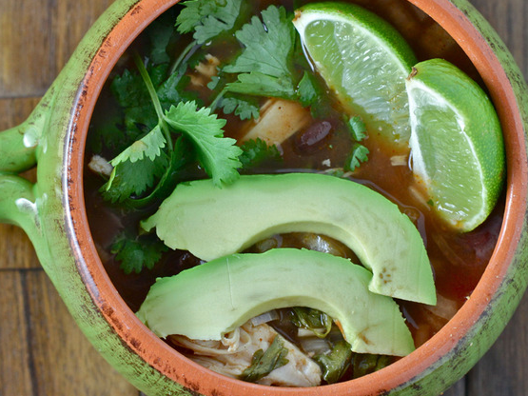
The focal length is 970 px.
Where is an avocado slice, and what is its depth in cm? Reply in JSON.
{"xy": [298, 210], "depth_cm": 30.6}
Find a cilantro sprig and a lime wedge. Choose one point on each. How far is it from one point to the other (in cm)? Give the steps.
Cilantro sprig: at (164, 148), depth: about 31.8 cm
Lime wedge: at (454, 143), depth: about 31.1 cm
Offset in the image plane: about 9.4 cm
Depth offset = 31.8 - 31.1 = 0.7 cm
Straight-line distance = sqrt(offset in the image plane^2 + depth offset^2) = sqrt(9.4^2 + 0.7^2) = 9.4 cm
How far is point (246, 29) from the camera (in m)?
0.326
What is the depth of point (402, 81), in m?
0.319
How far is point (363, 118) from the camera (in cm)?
32.8
